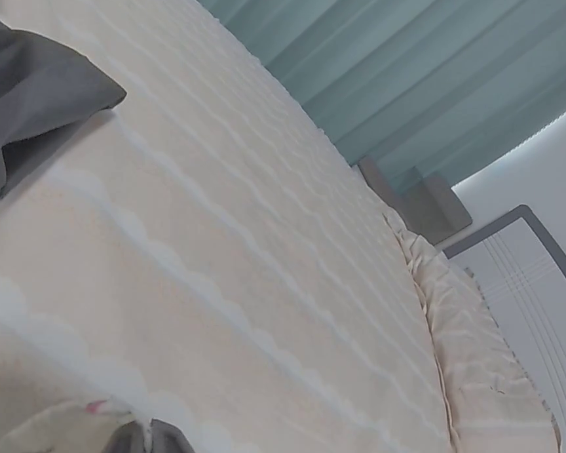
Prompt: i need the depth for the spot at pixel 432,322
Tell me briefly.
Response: It's roughly 74.4cm from the lens.

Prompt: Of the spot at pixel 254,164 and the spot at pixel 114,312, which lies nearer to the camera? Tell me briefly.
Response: The spot at pixel 114,312 is closest.

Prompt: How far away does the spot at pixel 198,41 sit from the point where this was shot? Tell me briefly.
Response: I'd say 52.7cm.

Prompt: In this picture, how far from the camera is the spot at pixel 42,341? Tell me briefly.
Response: Looks like 9.3cm.

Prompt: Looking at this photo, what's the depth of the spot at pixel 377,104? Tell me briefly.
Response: Around 133.7cm.

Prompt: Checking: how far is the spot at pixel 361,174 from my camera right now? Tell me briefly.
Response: That's 149.3cm.

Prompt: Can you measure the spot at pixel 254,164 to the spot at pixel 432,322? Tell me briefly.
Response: Straight line: 58.2cm.

